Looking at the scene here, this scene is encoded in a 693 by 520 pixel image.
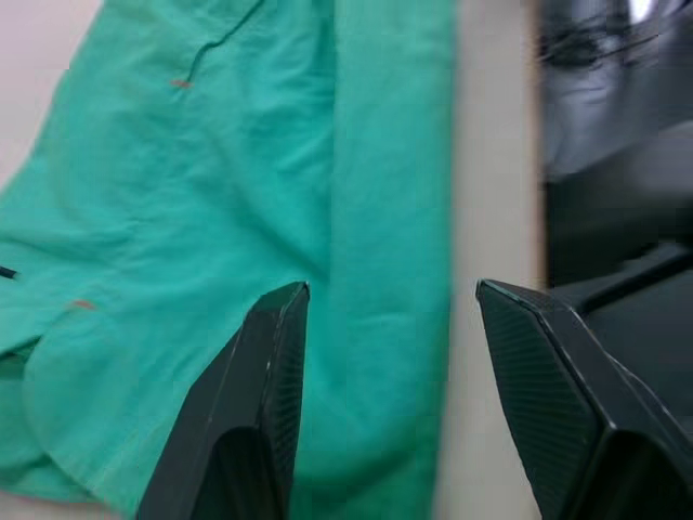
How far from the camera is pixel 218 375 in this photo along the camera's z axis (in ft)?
0.21

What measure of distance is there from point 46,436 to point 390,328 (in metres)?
0.14

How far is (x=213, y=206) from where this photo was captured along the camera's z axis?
205 mm

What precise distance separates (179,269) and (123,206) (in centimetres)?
5.2

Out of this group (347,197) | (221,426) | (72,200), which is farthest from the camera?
(72,200)

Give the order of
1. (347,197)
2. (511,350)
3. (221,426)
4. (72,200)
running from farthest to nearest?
1. (72,200)
2. (347,197)
3. (511,350)
4. (221,426)

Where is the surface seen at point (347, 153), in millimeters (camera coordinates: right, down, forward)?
(0, -44, 176)

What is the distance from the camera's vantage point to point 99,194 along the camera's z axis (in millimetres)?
236

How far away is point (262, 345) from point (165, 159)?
0.20 m

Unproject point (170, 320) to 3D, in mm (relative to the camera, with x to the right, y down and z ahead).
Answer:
(-73, 25, 175)

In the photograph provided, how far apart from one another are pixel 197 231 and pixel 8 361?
104mm

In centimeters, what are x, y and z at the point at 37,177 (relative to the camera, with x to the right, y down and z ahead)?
(-18.7, -5.0, 25.3)

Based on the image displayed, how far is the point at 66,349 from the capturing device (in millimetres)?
168

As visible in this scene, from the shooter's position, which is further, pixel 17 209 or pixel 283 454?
pixel 17 209

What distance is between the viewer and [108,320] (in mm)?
174

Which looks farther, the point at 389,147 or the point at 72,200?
the point at 72,200

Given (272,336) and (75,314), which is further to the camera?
(75,314)

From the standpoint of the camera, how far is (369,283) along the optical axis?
14.5cm

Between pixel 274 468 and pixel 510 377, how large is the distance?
0.159 ft

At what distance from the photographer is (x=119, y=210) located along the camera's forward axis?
20.8 cm

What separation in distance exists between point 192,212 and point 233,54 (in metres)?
0.12

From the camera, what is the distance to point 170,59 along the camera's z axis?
0.894 feet

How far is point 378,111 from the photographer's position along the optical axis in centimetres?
18.8
